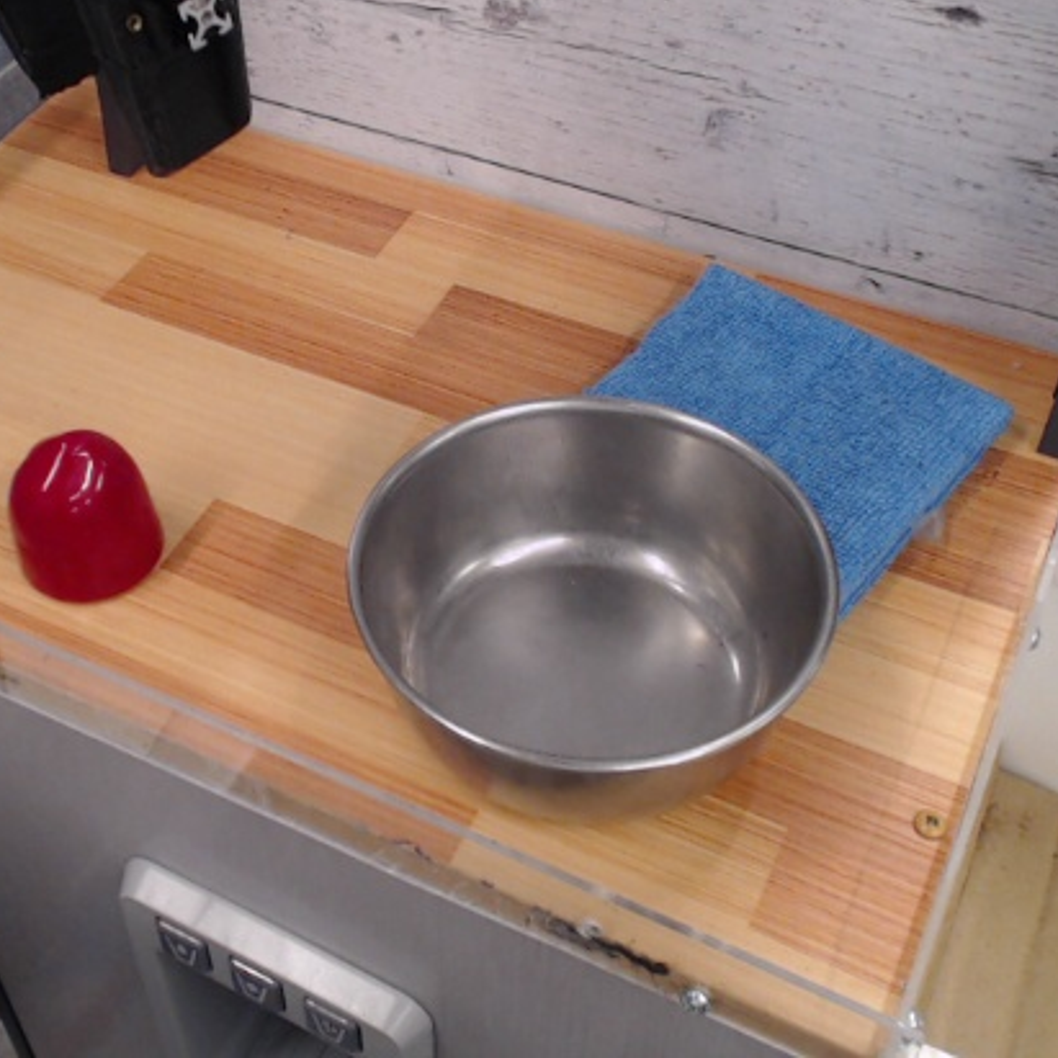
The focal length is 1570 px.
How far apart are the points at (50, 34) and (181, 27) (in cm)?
7.8
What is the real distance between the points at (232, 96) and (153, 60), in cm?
3.2
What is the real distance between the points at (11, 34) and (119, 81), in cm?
5.6
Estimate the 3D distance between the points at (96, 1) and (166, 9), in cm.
1.4
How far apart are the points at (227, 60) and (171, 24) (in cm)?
2.7
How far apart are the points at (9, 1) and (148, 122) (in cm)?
6.0
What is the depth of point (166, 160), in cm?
33.9
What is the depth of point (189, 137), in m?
0.343
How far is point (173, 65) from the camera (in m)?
0.331
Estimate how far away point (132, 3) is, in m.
0.307
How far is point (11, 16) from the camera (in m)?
0.365
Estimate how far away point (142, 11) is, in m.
0.309
